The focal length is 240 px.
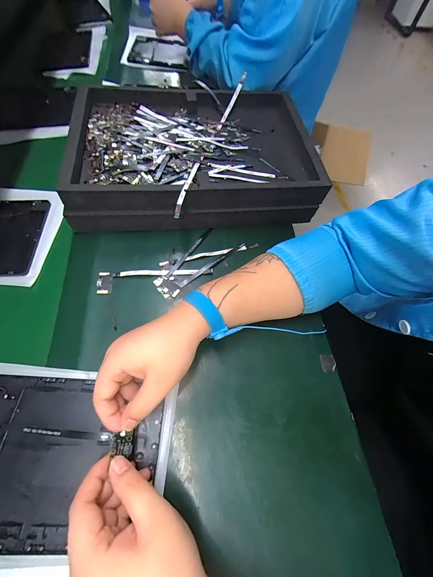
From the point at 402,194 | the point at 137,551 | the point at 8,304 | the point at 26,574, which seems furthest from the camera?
the point at 8,304

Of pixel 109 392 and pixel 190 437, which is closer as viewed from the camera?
pixel 109 392

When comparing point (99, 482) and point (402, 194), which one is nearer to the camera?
point (99, 482)

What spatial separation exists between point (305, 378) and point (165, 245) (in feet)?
0.994

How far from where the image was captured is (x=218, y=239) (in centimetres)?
44.5

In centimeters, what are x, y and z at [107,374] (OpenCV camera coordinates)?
(-11.1, 8.8, 24.2)

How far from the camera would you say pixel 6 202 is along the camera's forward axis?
0.432 metres

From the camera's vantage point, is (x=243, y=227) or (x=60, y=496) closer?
(x=60, y=496)

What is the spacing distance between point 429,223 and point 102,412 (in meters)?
0.389

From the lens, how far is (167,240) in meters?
0.415

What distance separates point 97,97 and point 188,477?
26.34 inches

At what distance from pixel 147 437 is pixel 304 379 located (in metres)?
0.214

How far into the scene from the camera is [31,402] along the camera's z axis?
0.281 m

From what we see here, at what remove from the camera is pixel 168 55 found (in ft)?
2.533

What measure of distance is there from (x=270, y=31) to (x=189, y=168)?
0.327 m

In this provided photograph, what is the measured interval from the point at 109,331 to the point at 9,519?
0.202m

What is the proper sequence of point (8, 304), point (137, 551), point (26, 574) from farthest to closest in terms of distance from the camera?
point (8, 304) > point (26, 574) > point (137, 551)

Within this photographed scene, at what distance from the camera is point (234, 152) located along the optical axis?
44.8 cm

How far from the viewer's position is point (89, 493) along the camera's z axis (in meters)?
0.208

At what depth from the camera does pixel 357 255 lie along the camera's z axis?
314 millimetres

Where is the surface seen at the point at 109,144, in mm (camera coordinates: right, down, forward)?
(-182, -245, 404)

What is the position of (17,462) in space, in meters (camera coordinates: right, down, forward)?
(-0.213, 0.186, 0.253)

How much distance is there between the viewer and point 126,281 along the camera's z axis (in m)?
0.369
